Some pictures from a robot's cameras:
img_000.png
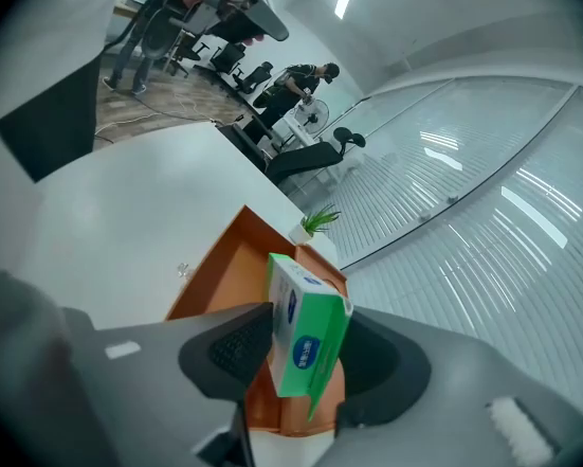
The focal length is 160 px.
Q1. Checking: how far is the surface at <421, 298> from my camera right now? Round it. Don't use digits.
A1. Thirty-one centimetres

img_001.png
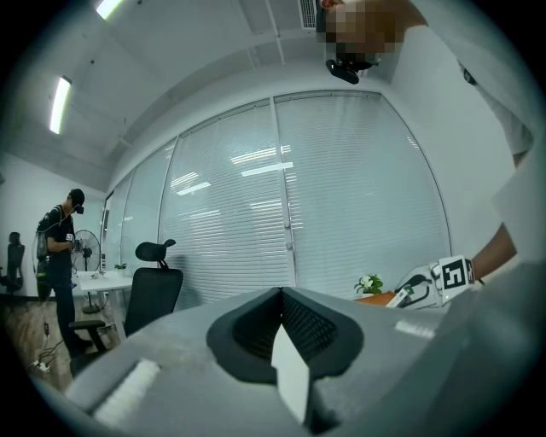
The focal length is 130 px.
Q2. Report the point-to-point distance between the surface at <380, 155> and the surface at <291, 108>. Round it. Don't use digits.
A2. Seventy-four centimetres

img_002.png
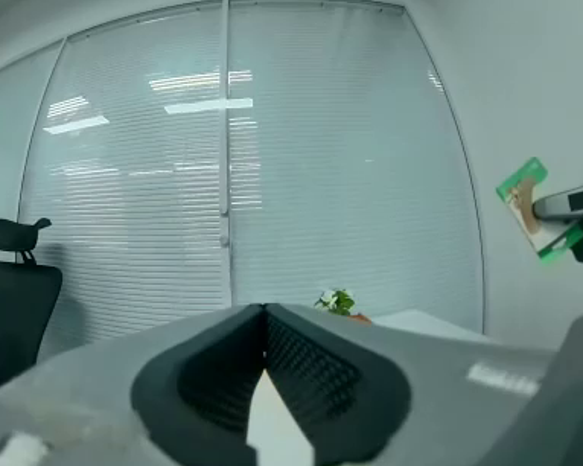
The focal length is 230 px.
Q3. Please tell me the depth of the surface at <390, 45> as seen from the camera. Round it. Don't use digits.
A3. Ninety centimetres

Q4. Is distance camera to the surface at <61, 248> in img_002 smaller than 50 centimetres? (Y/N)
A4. N

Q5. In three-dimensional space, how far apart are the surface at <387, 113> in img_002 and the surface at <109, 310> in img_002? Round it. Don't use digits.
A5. One hundred forty-two centimetres

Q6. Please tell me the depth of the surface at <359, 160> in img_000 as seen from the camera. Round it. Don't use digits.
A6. One hundred centimetres

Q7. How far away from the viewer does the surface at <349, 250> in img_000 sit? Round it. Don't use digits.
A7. Fifty-eight centimetres

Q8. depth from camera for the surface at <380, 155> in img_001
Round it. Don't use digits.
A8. Sixty-four centimetres

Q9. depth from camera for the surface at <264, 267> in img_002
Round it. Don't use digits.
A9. Eighty-three centimetres

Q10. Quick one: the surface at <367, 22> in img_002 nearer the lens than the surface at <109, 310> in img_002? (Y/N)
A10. N

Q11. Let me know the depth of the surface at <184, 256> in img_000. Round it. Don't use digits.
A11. Twenty-one centimetres

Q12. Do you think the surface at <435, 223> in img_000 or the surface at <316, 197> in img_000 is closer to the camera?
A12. The surface at <435, 223> in img_000

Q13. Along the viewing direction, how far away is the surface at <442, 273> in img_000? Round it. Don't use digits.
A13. Thirty centimetres

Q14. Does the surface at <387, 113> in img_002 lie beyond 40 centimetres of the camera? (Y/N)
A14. Y

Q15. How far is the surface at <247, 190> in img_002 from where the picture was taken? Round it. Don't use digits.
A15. Eighty-one centimetres

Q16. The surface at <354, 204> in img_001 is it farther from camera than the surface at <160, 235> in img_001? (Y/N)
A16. N

